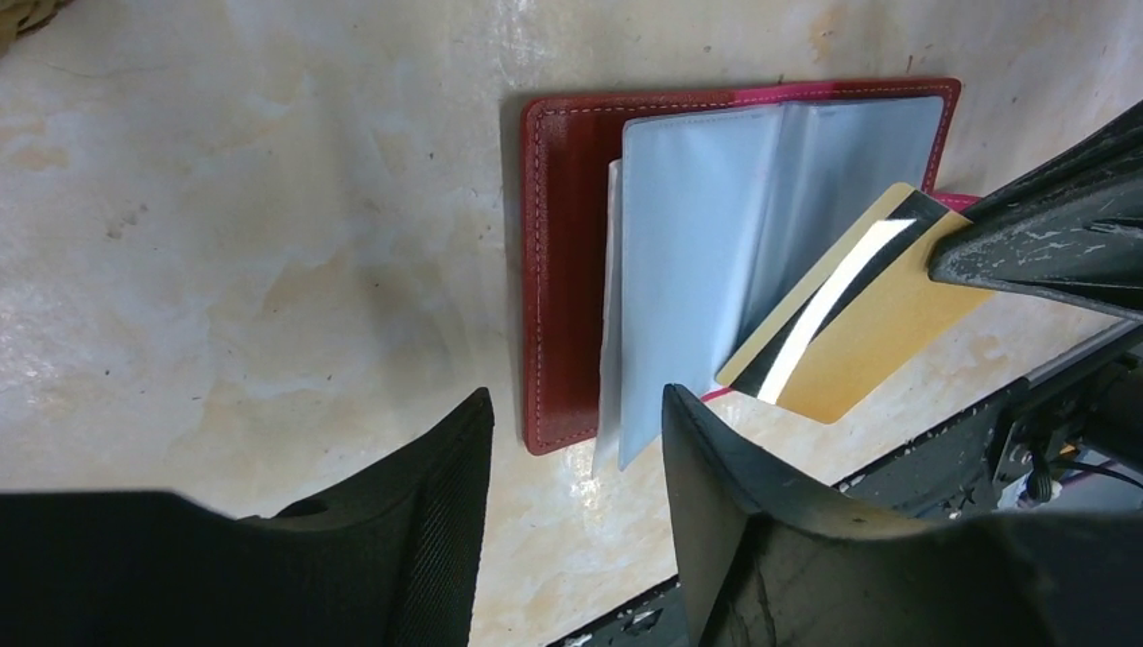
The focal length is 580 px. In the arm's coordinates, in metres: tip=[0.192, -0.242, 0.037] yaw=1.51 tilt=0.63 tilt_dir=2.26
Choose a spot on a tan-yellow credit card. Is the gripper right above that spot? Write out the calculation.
Tan-yellow credit card: at (863, 313)
Going straight down, the gripper lands at: (544, 361)
Error right in the picture ≈ 0.096 m
Error up in the picture ≈ 0.006 m
Picture right, in the arm's axes = (cos(yaw), sin(yaw)) = (cos(1.51), sin(1.51)) = (0.061, 0.998)
Picture up, in the arm's axes = (-sin(yaw), cos(yaw)) = (-0.998, 0.061)
Move = error right * picture right + error up * picture up = 0.096 * (0.061, 0.998) + 0.006 * (-0.998, 0.061) = (0.000, 0.096) m
New position = tip + move = (0.192, -0.242) + (0.000, 0.096) = (0.192, -0.146) m
Length of the move = sqrt(0.000^2 + 0.096^2) = 0.096 m
Lined up (within 0.02 m)? 0.096 >= 0.02, so no
